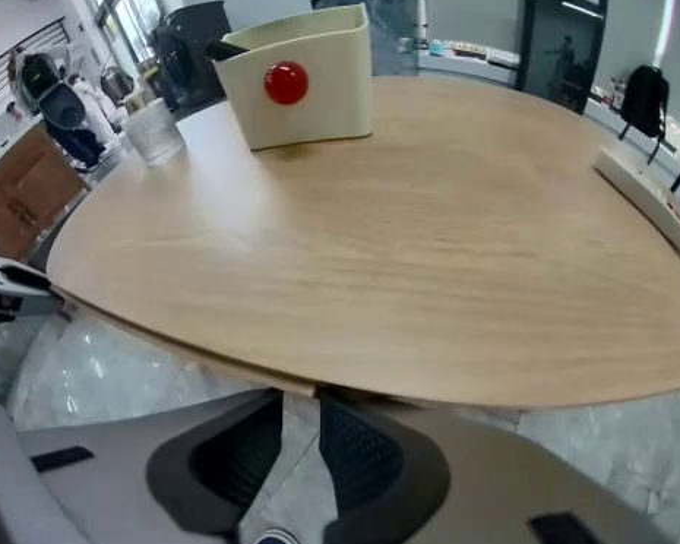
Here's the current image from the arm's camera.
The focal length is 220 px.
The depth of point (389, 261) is 9.7 cm.
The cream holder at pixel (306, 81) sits 12.1 cm from the camera.
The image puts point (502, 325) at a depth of 7.7 cm.
